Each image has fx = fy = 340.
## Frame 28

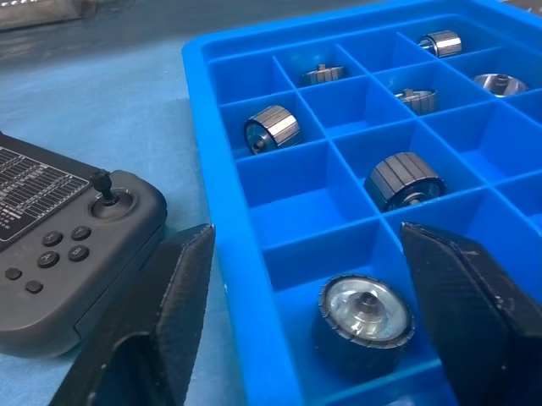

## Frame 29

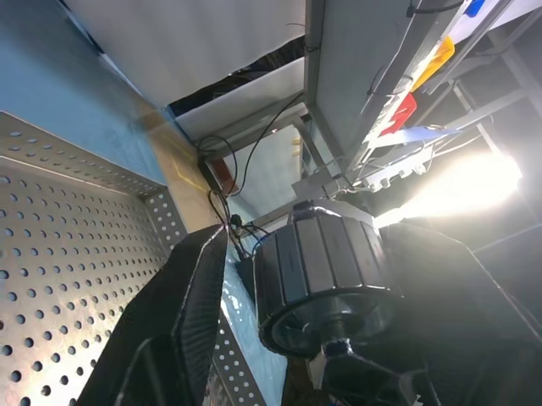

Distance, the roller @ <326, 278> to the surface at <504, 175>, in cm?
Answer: 128.8 centimetres
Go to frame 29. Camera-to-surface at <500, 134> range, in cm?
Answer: 114.0 centimetres
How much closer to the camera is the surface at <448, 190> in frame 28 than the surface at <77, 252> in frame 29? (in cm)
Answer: 10.5 centimetres
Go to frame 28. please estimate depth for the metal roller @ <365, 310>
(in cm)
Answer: 11.8 centimetres
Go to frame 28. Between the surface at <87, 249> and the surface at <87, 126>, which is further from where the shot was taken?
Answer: the surface at <87, 126>
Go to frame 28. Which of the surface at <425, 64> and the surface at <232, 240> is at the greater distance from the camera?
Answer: the surface at <425, 64>
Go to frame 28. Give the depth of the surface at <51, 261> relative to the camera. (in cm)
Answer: 13.5 centimetres
